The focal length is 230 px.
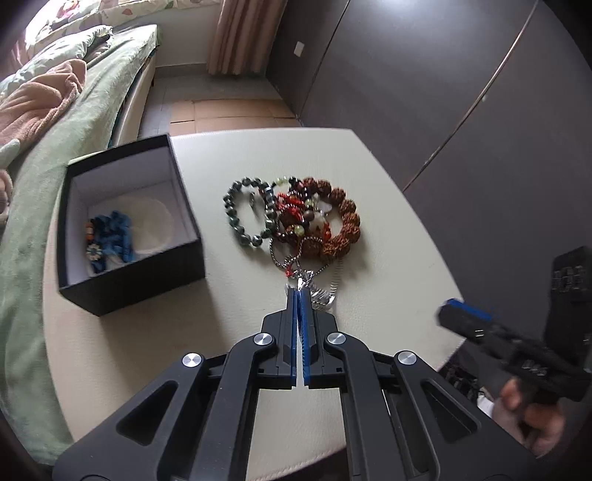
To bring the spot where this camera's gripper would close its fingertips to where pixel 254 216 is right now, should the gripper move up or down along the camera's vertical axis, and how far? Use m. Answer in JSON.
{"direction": "up", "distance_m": 0.054}

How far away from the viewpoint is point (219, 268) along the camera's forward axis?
178mm

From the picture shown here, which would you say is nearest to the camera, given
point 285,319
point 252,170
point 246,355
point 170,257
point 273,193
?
point 246,355

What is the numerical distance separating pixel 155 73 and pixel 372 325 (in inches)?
72.05

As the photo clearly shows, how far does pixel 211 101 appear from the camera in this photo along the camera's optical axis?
1.070 m

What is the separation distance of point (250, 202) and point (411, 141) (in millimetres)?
622

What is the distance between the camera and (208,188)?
0.214 meters

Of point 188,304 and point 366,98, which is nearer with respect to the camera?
point 188,304

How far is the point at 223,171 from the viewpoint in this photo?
23.2cm

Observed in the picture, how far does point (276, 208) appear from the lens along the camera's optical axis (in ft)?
0.687

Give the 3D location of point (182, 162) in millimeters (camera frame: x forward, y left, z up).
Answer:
(222, 127, 83)

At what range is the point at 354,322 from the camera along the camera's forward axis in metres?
0.186

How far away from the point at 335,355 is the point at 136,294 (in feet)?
0.454

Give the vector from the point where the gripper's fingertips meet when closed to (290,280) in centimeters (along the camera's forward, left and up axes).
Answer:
(6.2, 0.5, -0.2)

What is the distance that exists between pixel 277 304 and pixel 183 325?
3.02 inches

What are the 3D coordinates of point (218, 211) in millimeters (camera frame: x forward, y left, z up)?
(205, 73, 24)

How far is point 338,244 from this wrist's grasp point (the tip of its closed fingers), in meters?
0.092

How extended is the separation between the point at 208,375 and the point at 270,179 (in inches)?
8.37

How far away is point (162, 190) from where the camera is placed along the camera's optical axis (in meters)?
0.192

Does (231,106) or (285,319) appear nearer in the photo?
(285,319)

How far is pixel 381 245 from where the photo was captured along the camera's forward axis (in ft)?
0.794

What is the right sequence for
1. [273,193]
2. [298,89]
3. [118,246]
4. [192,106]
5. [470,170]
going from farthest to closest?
[298,89] → [192,106] → [470,170] → [273,193] → [118,246]

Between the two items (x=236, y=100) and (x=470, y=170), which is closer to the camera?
(x=470, y=170)

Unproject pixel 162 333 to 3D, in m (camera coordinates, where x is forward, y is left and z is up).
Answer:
(0.136, 0.099, -0.071)

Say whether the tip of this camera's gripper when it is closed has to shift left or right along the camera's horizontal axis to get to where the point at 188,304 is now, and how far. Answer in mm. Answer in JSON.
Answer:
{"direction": "left", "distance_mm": 82}

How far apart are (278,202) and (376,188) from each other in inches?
5.94

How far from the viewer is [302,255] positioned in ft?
0.656
